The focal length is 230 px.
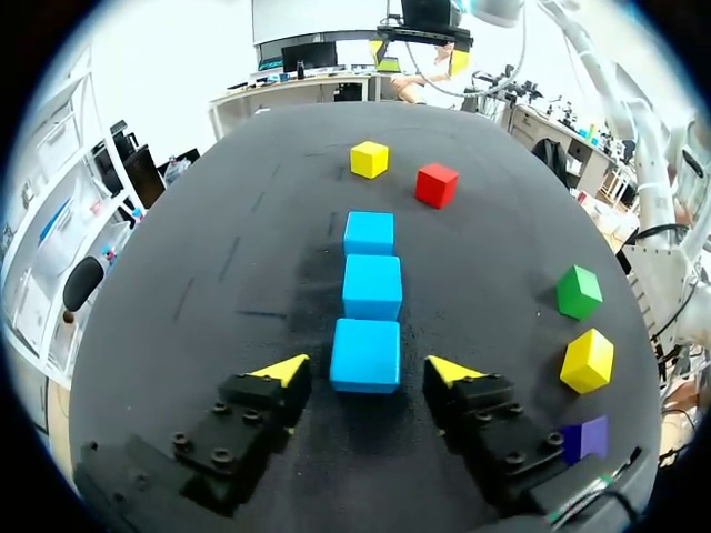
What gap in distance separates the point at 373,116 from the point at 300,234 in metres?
0.387

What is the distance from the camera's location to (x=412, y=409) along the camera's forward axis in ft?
0.354

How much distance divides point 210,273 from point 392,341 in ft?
0.508

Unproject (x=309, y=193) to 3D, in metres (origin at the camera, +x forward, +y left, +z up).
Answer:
(0.225, 0.058, 0.079)

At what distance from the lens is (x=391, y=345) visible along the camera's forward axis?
0.328 ft

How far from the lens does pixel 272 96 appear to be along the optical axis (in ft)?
7.389

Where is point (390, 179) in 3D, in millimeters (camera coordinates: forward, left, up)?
(244, -27, 102)

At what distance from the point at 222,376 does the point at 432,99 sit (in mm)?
2062

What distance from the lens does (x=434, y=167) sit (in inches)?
8.07

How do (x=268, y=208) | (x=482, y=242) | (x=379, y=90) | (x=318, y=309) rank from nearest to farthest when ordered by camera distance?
(x=318, y=309), (x=482, y=242), (x=268, y=208), (x=379, y=90)

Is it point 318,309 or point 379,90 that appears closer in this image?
point 318,309

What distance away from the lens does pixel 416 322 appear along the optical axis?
0.460 feet

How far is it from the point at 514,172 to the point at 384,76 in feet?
7.695

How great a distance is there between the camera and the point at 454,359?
12.5 centimetres

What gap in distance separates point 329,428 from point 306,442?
0.016 meters

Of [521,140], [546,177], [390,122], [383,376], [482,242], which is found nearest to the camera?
[383,376]

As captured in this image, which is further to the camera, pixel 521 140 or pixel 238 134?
pixel 521 140

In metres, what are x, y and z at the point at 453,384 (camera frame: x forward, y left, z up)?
(0.075, -0.032, -0.042)

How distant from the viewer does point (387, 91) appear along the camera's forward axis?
199.2 cm

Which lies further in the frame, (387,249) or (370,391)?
(387,249)

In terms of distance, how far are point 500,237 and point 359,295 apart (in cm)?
15.4

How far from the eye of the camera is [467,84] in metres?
1.667

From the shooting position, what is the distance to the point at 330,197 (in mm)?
221
